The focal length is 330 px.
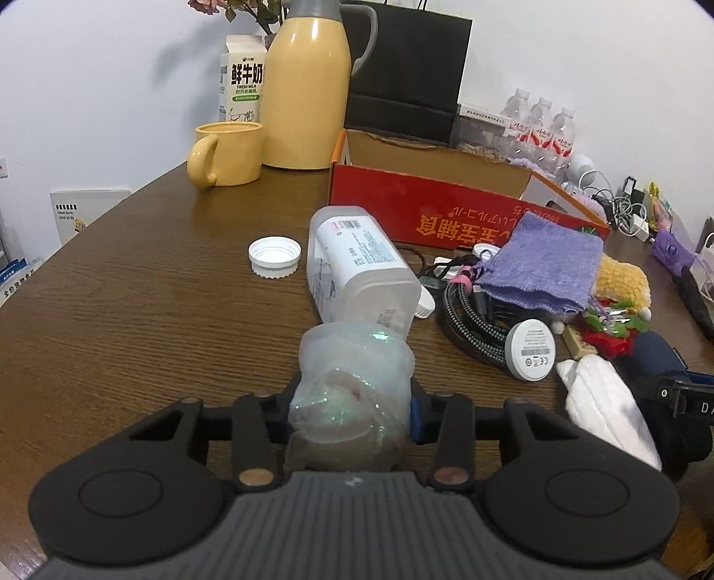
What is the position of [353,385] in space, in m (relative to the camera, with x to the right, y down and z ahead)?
(-0.001, 0.029, 0.109)

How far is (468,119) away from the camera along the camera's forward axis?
53.0 cm

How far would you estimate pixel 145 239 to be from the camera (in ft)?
0.91

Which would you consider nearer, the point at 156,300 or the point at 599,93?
the point at 156,300

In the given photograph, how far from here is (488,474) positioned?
0.455 feet

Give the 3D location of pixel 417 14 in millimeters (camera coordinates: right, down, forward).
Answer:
(116, -523, 440)

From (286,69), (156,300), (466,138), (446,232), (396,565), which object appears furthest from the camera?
(466,138)

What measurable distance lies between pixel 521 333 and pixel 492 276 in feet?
0.22

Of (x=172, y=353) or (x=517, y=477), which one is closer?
(x=517, y=477)

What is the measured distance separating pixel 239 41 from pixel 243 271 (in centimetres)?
49.8

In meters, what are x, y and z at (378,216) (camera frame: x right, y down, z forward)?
(0.022, -0.077, 0.310)

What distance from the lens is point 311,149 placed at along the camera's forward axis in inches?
18.57

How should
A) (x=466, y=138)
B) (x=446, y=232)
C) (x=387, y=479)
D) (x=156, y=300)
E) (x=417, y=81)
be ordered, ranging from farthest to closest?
(x=466, y=138) → (x=417, y=81) → (x=446, y=232) → (x=156, y=300) → (x=387, y=479)

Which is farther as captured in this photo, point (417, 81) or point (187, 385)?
point (417, 81)

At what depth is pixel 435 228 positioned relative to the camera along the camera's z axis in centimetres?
31.5

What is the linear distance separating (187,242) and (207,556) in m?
0.29

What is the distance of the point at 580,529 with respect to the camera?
0.04 metres

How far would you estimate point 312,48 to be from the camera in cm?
38.0

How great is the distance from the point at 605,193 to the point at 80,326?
1056 mm

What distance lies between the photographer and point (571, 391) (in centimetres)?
17.3

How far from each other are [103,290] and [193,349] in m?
0.11

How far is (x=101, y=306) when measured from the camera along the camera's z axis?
0.20 m

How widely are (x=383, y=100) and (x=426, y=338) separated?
519mm
